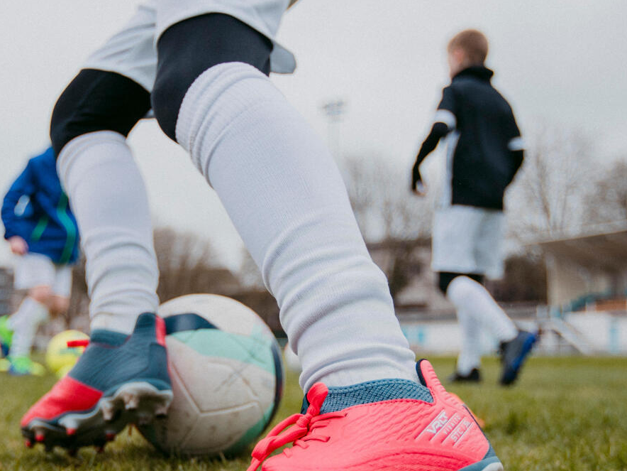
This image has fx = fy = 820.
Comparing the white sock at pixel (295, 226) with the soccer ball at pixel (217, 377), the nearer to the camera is the white sock.
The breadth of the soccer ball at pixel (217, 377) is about 20.3 centimetres.
